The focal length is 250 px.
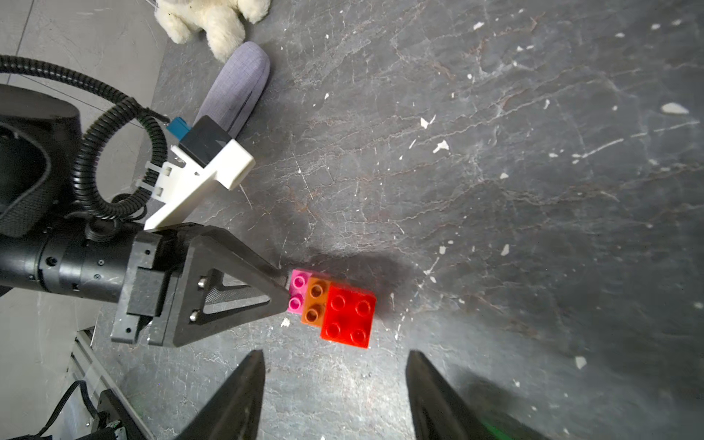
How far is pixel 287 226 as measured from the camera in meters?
0.25

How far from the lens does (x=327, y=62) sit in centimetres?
26.4

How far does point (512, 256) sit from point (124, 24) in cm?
79.5

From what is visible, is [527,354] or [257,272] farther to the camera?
[257,272]

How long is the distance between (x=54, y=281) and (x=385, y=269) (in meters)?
0.22

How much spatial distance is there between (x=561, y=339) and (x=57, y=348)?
31.90 inches

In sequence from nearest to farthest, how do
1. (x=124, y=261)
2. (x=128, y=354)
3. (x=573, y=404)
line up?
1. (x=573, y=404)
2. (x=124, y=261)
3. (x=128, y=354)

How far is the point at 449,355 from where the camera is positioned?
166mm

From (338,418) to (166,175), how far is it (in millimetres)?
217

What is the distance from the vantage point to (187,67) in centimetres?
43.6

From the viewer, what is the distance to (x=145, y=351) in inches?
13.54

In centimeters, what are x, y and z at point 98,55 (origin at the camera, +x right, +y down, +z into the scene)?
(-51.5, -31.3, 47.4)

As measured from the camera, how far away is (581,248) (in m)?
0.14

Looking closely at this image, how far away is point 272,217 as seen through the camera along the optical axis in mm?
265

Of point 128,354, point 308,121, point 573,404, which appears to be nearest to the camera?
point 573,404

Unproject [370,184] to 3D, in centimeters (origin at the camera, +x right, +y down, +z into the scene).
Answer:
(1.5, -2.8, 21.5)

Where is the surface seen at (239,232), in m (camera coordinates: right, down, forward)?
(-0.135, 0.014, 0.288)

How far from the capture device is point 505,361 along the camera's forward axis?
152 mm

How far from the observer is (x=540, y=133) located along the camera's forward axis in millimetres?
163

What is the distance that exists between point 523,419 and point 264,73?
362 millimetres

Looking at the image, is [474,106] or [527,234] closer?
[527,234]

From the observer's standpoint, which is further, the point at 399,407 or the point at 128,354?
the point at 128,354
